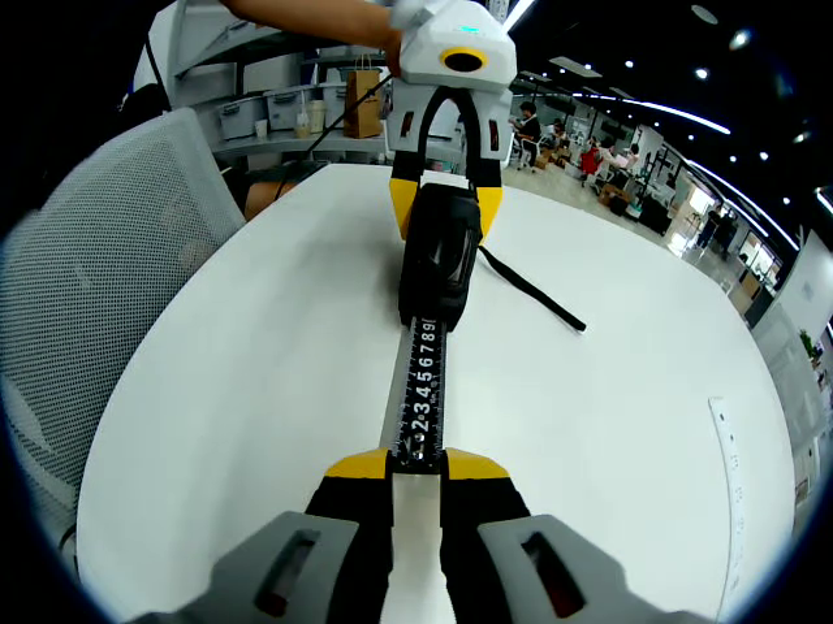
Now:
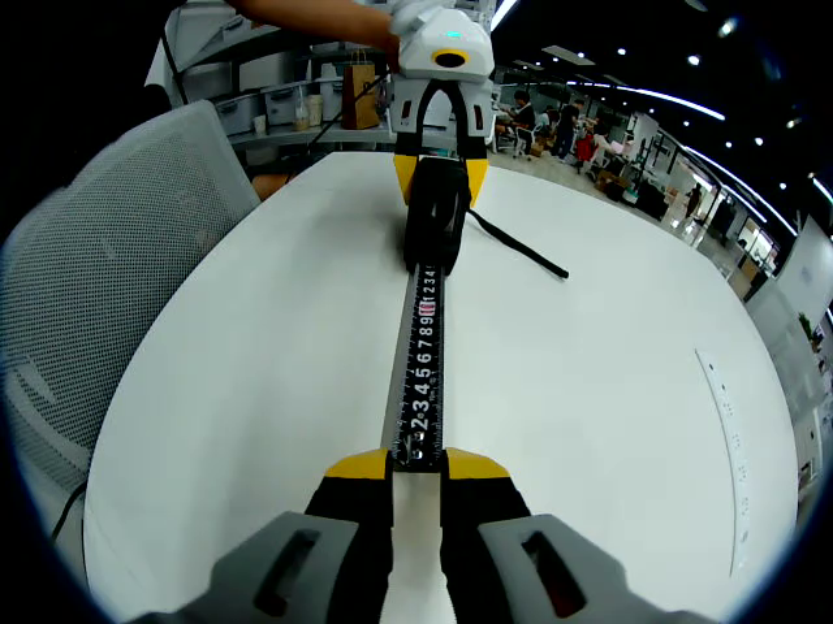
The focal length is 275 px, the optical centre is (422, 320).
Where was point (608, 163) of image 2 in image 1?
[612, 176]
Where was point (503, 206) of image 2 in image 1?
[511, 233]
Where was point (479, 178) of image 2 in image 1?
[492, 211]
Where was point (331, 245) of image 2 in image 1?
[315, 282]
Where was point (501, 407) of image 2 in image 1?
hidden
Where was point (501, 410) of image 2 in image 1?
hidden
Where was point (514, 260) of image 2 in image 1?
[524, 304]
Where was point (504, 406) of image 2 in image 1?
hidden
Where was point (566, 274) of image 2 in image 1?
[580, 325]
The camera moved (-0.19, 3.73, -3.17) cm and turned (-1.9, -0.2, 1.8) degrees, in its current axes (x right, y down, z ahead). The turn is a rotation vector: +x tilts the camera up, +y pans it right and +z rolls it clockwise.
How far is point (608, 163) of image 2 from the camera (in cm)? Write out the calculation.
Same point in image 1: (612, 176)
Lens distortion: too large to triangulate
Estimated depth ≈ 354.3 cm
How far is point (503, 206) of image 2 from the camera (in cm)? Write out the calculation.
Same point in image 1: (511, 233)
Lens distortion: too large to triangulate
Estimated depth ≈ 36.1 cm
